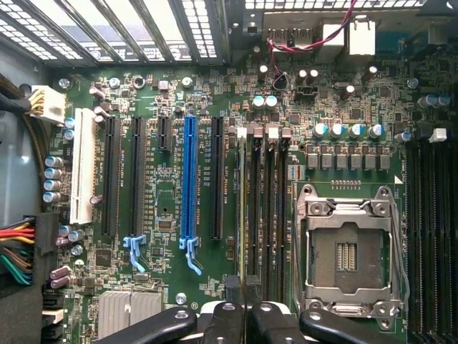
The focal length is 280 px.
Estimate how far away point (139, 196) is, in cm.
21.4
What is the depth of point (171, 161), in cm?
21.7
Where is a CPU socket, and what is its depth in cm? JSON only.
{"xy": [352, 279], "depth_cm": 20.1}
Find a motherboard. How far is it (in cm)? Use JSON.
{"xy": [195, 177], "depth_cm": 21.0}
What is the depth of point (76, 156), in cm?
20.8
